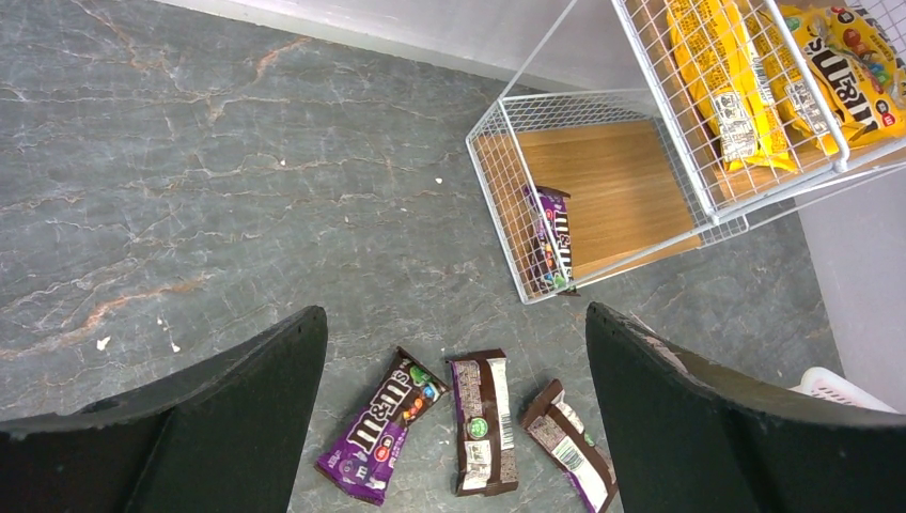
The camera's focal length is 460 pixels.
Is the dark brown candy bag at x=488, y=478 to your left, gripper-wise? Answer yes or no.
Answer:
No
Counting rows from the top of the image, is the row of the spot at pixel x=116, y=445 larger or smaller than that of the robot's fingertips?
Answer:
Larger
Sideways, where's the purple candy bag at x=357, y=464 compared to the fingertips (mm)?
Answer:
79 left
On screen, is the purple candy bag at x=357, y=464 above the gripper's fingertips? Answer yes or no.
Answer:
No
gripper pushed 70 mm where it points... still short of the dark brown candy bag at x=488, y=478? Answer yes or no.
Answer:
No
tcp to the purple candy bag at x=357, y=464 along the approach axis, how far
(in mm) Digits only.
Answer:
25
